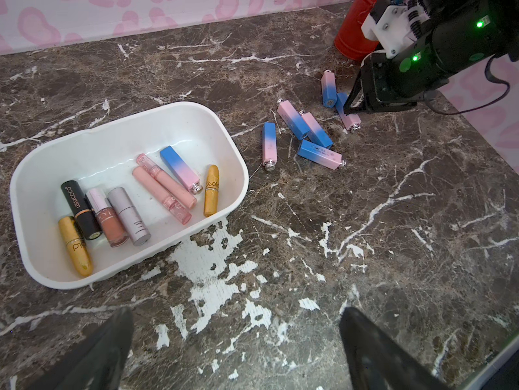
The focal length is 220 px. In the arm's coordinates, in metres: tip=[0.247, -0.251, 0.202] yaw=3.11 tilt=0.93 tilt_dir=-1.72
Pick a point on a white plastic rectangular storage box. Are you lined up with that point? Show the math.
White plastic rectangular storage box: at (91, 156)
Spot straight below the gripper: (214, 310)
Error right in the picture ~ -0.173 m
Error up in the picture ~ 0.173 m
Picture right, in the arm's axes = (cos(yaw), sin(yaw)) = (cos(3.11), sin(3.11)) = (-1.000, 0.032)
Picture up, in the arm's axes = (-sin(yaw), cos(yaw)) = (-0.032, -1.000)
Move = error right * picture right + error up * picture up = -0.173 * (-1.000, 0.032) + 0.173 * (-0.032, -1.000) = (0.167, -0.179) m
New position = tip + move = (0.247, -0.251) + (0.167, -0.179) = (0.414, -0.430) m
Distance to move = sqrt(0.167**2 + (-0.179)**2) = 0.245 m
Lined up (within 0.02 m)? 0.245 >= 0.02, so no
